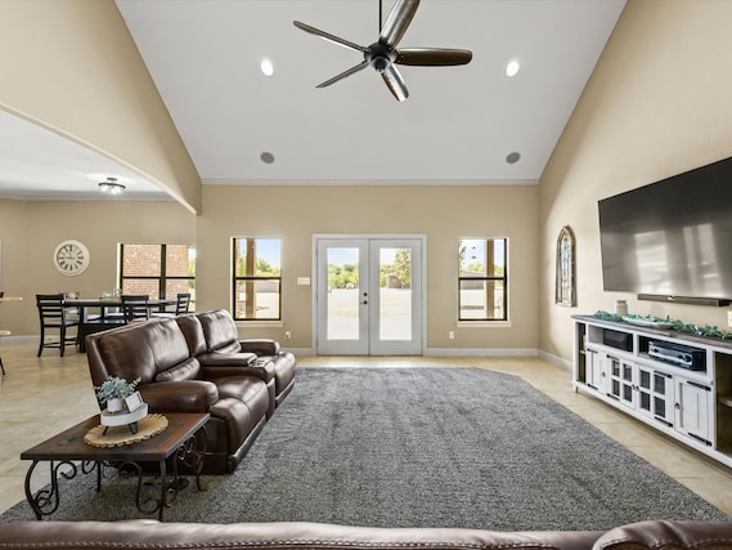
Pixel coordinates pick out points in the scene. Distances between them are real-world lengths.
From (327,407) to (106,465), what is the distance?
191cm

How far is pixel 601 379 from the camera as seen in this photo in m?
4.17

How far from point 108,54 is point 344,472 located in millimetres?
5040

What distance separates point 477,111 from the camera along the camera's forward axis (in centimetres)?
576

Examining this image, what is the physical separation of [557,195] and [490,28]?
2.60 meters

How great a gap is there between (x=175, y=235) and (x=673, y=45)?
8.50 meters

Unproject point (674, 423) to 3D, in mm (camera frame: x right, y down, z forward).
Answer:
(2458, 1178, 3181)

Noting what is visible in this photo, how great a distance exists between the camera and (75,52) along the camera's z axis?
4.04m

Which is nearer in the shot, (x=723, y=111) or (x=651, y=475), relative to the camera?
(x=651, y=475)

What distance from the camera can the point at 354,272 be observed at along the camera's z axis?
6925 mm

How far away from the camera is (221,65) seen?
208 inches

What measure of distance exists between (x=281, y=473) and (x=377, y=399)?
1.79 metres

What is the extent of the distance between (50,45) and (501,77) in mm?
4973

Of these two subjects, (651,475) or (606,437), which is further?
(606,437)

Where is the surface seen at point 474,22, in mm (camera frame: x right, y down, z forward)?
(1283, -2991, 4767)

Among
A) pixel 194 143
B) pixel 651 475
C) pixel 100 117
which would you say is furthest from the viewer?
pixel 194 143

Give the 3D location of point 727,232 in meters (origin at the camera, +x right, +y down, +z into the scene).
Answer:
(2.73, -0.32, 3.02)

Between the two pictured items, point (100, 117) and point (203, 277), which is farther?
point (203, 277)

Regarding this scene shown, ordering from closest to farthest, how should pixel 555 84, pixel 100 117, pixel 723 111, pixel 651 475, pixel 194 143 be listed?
1. pixel 651 475
2. pixel 723 111
3. pixel 100 117
4. pixel 555 84
5. pixel 194 143

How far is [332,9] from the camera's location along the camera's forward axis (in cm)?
470

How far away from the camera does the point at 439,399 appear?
4409 mm

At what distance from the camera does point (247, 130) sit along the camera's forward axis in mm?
6150

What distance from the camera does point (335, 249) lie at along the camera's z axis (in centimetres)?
694
